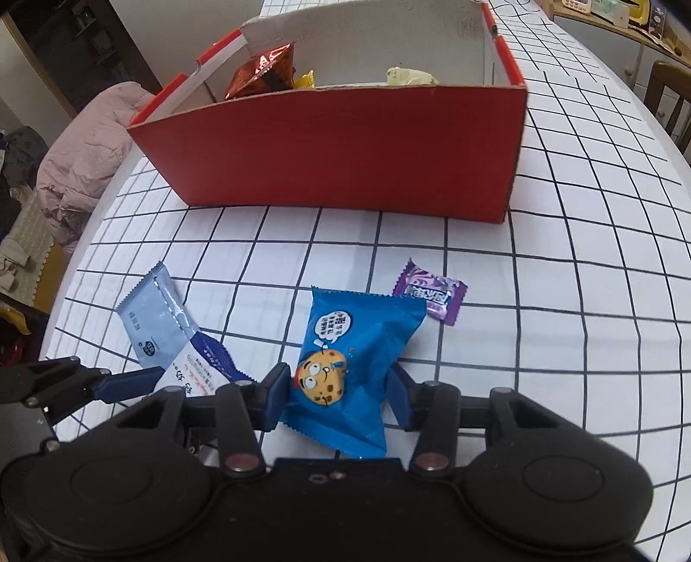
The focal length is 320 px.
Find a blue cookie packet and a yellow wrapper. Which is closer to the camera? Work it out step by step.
Blue cookie packet: at (354, 346), depth ≈ 13.2 cm
Yellow wrapper: at (305, 80), depth ≈ 27.3 cm
Compare the depths: 13.2 < 27.3
Answer: blue cookie packet
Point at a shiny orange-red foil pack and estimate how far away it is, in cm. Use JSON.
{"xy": [264, 74], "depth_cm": 24.2}
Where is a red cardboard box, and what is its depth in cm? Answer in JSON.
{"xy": [346, 147], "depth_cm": 17.3}
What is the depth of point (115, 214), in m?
0.326
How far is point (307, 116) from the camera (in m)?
0.155
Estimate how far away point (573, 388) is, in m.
0.144
